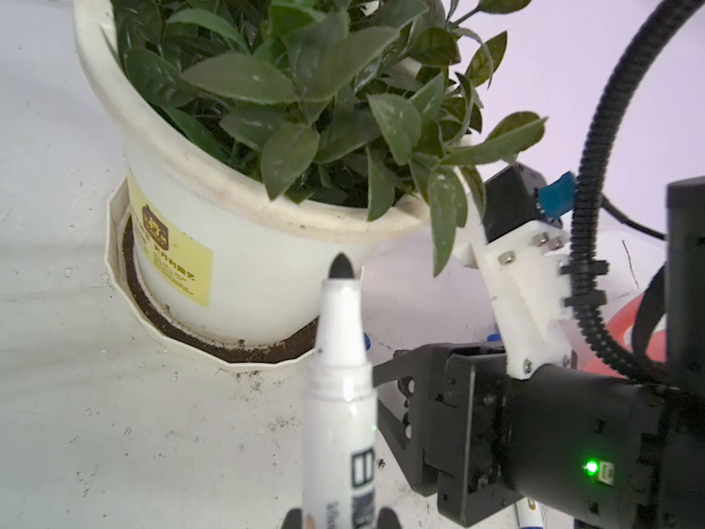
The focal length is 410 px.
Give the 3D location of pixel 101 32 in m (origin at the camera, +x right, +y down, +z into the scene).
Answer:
(-0.082, -0.070, 0.139)

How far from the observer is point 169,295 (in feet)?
0.724

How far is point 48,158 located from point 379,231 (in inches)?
9.47

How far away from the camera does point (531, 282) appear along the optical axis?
0.195 m

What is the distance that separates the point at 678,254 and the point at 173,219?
18.0 cm

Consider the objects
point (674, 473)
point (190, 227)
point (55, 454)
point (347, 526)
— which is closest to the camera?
point (347, 526)

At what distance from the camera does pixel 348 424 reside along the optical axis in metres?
0.068

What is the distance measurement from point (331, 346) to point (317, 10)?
93mm

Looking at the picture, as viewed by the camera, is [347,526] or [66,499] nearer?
[347,526]

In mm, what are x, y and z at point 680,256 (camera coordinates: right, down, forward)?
(101, -2, 130)

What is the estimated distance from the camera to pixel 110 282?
0.240 m

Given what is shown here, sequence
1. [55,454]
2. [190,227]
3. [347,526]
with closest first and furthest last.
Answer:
[347,526] → [190,227] → [55,454]

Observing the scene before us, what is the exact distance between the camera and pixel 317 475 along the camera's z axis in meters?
0.068

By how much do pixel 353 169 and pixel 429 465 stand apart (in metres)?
0.127

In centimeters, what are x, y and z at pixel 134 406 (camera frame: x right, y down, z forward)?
(-11.5, 7.0, 21.2)

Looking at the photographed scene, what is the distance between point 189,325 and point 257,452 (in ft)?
0.254

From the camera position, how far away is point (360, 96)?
5.59 inches

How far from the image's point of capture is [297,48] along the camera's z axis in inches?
4.66

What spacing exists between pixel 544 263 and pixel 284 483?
0.172 meters

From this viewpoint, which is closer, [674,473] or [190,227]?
[674,473]

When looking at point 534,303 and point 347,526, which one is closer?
point 347,526

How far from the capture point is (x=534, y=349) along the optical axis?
18.4 centimetres

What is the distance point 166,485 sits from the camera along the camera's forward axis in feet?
0.652
